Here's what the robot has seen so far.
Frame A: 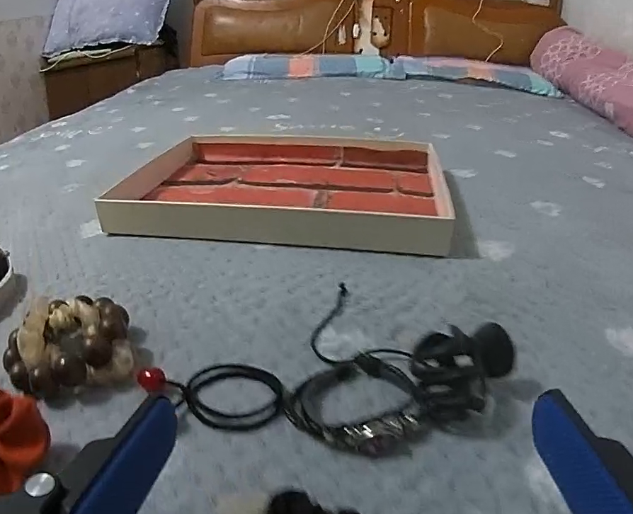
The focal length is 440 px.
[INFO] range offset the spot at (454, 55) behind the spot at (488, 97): 19.5 inches.
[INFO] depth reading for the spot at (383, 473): 7.0 inches.
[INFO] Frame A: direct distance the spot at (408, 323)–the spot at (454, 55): 70.2 inches.
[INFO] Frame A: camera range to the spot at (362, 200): 17.6 inches.
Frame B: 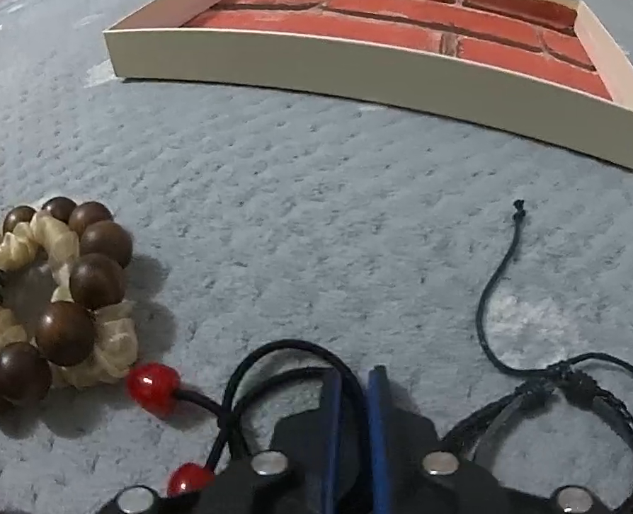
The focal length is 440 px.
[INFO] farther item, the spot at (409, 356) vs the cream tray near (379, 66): The cream tray near (379, 66).
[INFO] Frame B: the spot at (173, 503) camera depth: 2.8 inches.
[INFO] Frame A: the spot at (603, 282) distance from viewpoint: 11.9 inches.
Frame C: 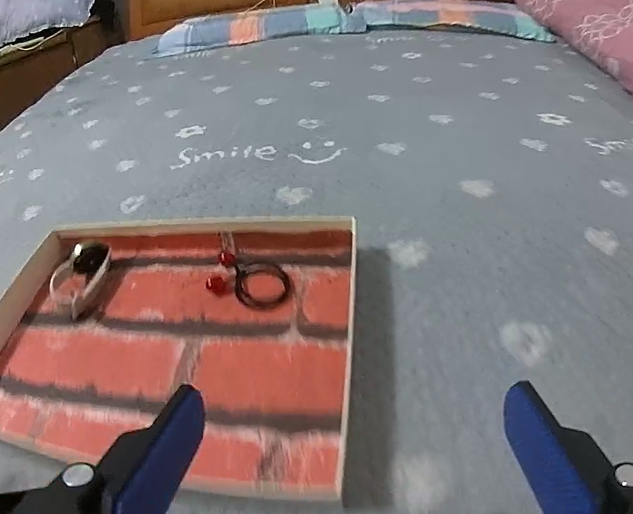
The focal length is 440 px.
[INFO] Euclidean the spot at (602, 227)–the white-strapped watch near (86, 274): 20.6 inches.
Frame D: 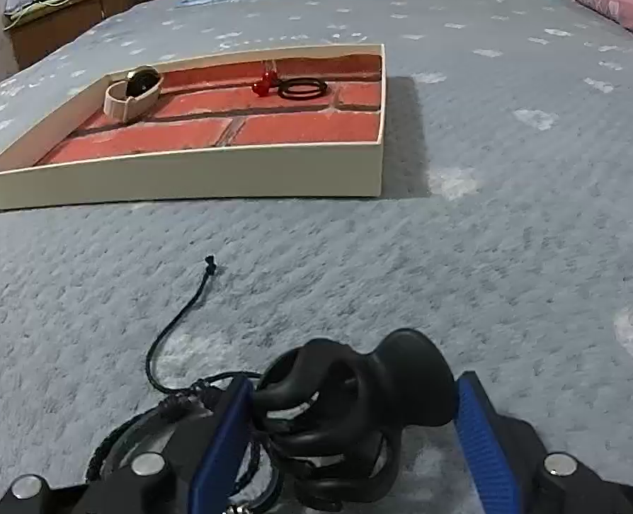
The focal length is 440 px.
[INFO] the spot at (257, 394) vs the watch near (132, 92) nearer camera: The spot at (257, 394).
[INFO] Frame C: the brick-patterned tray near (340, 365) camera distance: 11.6 inches.
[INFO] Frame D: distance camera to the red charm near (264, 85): 15.4 inches.
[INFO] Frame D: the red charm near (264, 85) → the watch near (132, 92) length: 5.8 inches.
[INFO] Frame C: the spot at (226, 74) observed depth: 36.6 inches.
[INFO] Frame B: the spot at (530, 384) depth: 4.5 inches.
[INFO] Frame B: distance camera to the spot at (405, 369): 4.9 inches.
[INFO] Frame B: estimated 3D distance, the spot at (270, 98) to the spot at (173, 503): 7.8 inches.
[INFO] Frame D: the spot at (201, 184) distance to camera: 10.1 inches.
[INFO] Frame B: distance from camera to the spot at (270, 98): 8.7 inches.
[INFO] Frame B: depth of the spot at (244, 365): 4.9 inches.
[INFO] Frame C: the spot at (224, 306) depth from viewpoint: 13.8 inches.
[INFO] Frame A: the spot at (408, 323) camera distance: 10.8 inches.
